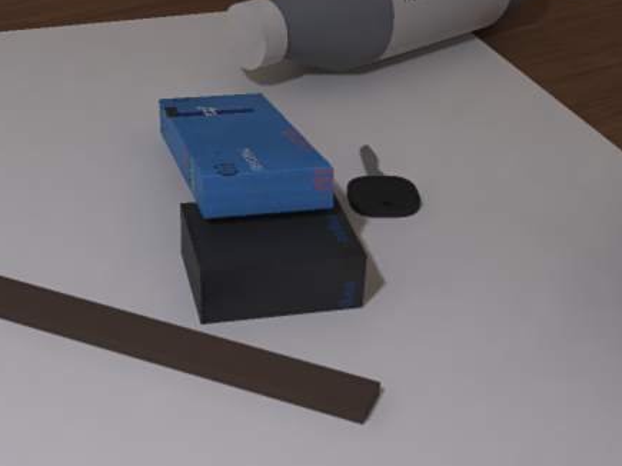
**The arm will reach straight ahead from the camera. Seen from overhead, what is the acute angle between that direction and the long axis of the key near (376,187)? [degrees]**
9

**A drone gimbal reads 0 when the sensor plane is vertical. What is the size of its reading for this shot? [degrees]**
32

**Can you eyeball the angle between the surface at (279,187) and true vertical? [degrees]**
12

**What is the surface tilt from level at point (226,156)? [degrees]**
12

